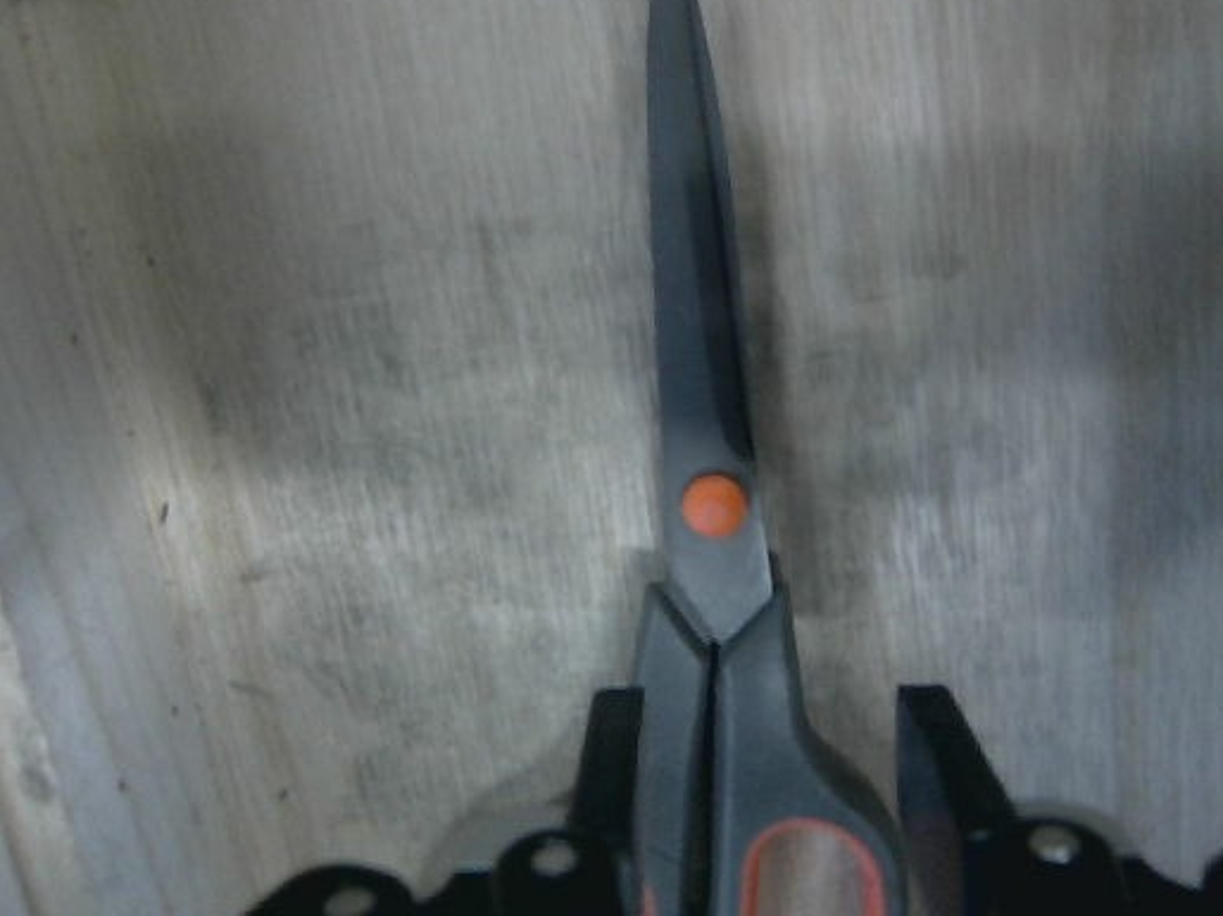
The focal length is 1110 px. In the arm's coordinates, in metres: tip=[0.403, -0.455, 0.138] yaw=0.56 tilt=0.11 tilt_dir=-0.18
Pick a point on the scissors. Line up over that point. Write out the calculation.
Scissors: pixel (738, 774)
Going straight down, the gripper lands at: (757, 701)
Gap right in the picture ≈ -0.004 m
Gap up in the picture ≈ -0.012 m
Picture right, in the arm's axes = (cos(yaw), sin(yaw)) = (cos(0.56), sin(0.56)) = (0.847, 0.531)
Picture up, in the arm's axes = (-sin(yaw), cos(yaw)) = (-0.531, 0.847)
Move = gap right × picture right + gap up × picture up = -0.004 × (0.847, 0.531) + (-0.012) × (-0.531, 0.847) = (0.003, -0.012) m
Goal = tip + move = (0.403, -0.455) + (0.003, -0.012) = (0.406, -0.467) m
Distance to move = √(0.003² + (-0.012)²) = 0.012 m
Lined up to begin with (within 0.02 m)? 0.012 < 0.02, so yes
